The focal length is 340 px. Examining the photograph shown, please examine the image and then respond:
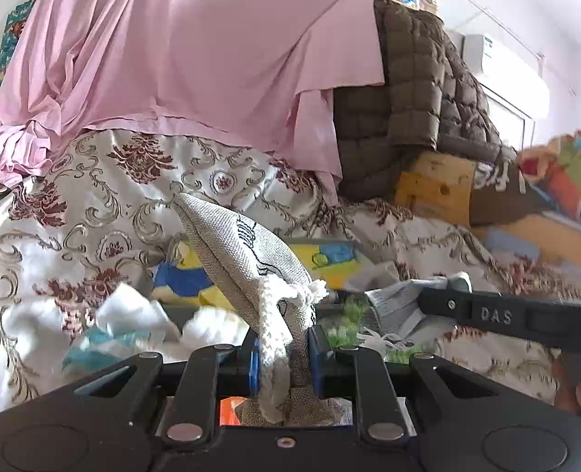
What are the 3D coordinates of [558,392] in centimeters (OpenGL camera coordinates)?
(33.7, -19.0, -29.6)

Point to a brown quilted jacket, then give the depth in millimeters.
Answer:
[420,86], 797 millimeters

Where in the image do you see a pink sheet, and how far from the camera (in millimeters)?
[191,36], 973 millimeters

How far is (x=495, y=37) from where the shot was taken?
5.135 ft

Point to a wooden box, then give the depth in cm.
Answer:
(438,187), 78.7 cm

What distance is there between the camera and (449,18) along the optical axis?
55.96 inches

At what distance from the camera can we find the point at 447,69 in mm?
921

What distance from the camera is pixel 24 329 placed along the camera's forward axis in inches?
9.73

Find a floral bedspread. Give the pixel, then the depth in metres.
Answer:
[53,228], 0.492 metres

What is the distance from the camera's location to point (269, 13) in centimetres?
105.1

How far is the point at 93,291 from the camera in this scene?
1.236 ft

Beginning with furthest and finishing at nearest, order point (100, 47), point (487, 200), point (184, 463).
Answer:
1. point (100, 47)
2. point (487, 200)
3. point (184, 463)

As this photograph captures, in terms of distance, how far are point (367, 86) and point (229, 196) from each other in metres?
0.519

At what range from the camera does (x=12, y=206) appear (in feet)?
1.450

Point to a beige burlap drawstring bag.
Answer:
(237, 247)

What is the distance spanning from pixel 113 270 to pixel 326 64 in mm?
816

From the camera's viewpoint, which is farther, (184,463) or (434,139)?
(434,139)

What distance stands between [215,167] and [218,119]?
36.9 centimetres

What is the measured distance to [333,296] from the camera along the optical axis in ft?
1.492

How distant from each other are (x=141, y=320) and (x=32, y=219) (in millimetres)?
349

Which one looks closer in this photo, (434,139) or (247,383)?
(247,383)

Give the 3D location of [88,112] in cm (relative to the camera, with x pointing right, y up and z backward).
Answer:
(-62.1, 39.1, -88.0)
